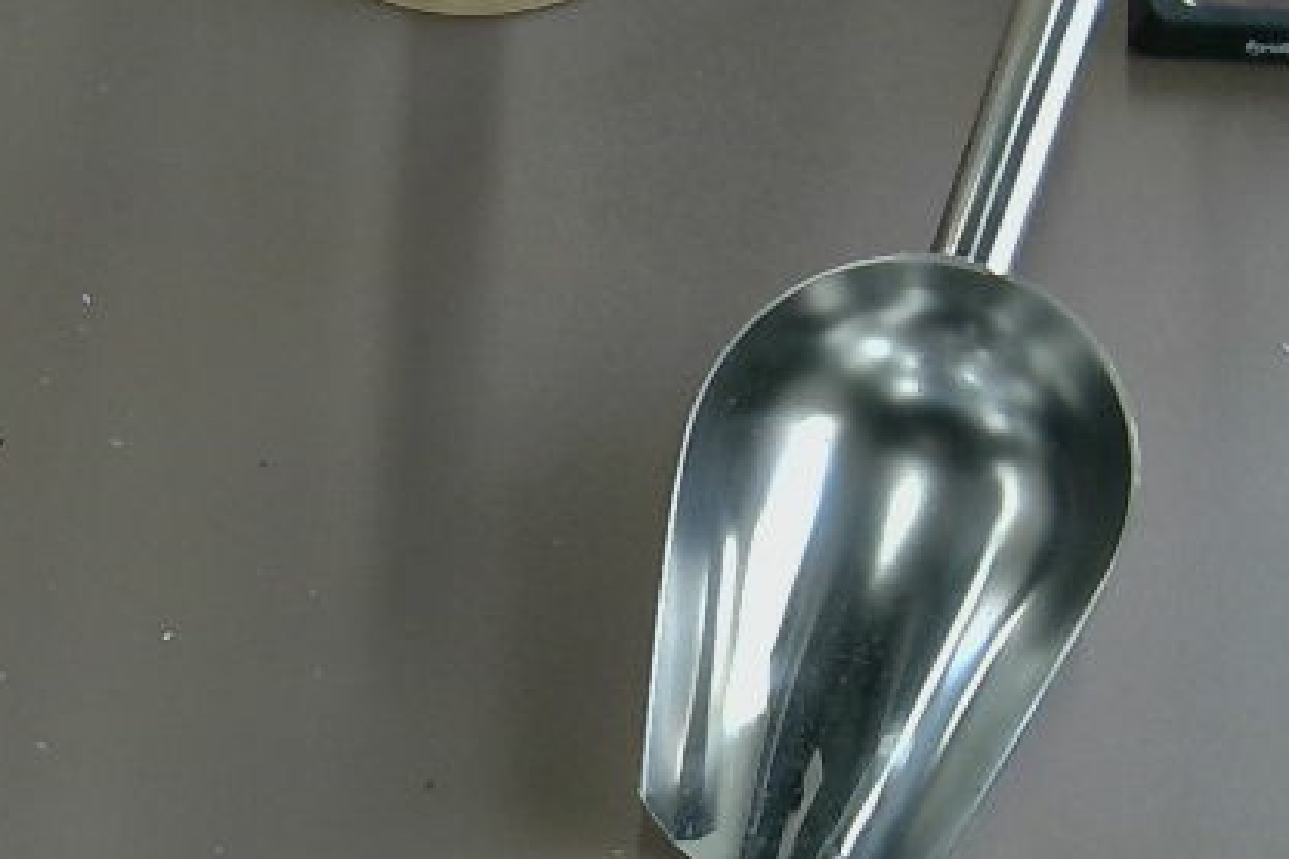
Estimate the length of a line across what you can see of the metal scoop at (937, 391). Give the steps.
True span: about 8.7 cm
Endpoints: (733, 340), (1132, 440)
Span in pixels = sqrt((1132 - 733)^2 + (440 - 340)^2) = 411 px
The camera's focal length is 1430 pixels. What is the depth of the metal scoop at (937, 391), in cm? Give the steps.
Distance from the camera = focal length * true span / span in pixels = 1430 * 8.7 / 411 = 30.3 cm
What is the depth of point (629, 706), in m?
0.35
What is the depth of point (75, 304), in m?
0.37
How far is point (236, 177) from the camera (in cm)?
37.2
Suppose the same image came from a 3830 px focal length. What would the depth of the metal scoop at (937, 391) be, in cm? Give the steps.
Distance from the camera = focal length * true span / span in pixels = 3830 * 8.7 / 411 = 81.1 cm
